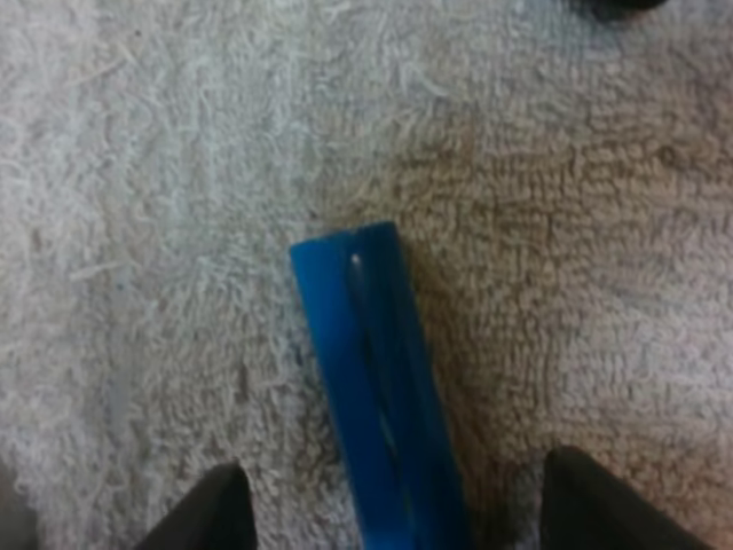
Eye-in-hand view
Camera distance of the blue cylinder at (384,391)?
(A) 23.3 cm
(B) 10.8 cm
(B)
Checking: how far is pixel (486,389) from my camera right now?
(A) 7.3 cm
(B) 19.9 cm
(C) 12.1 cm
(C)
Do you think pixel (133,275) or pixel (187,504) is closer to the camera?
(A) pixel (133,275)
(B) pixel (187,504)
(B)
